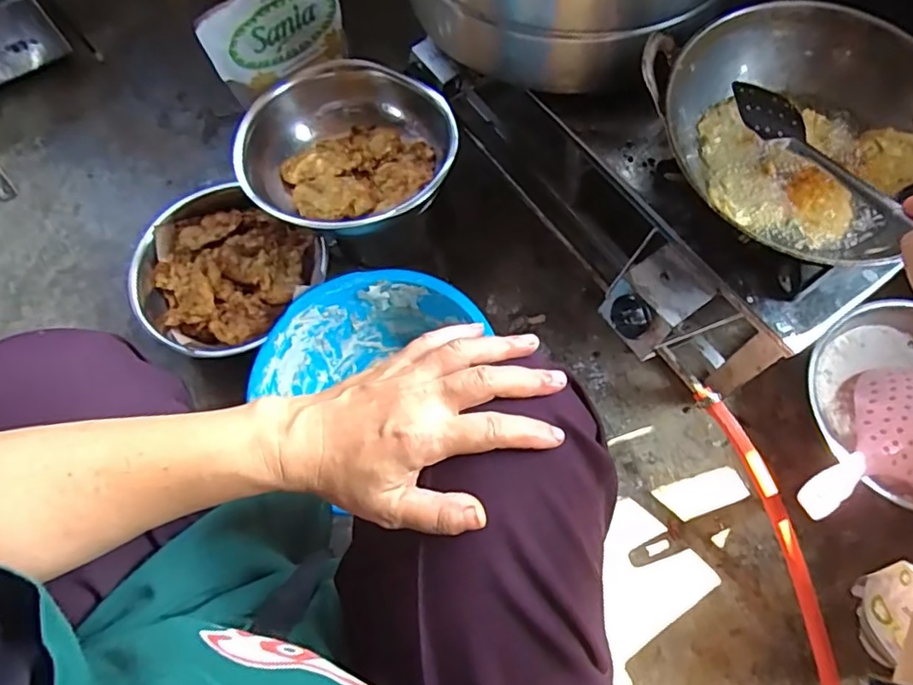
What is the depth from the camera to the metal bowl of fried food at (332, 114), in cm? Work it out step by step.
Edge pixels: (232, 147), (459, 147)
Real size across the view ≈ 29.3 cm
Size in pixels = 459 − 232 = 227 px
Focal length ≈ 580 px
Depth = focal length × real size / size in pixels = 580 × 29.3 / 227 = 74.9 cm
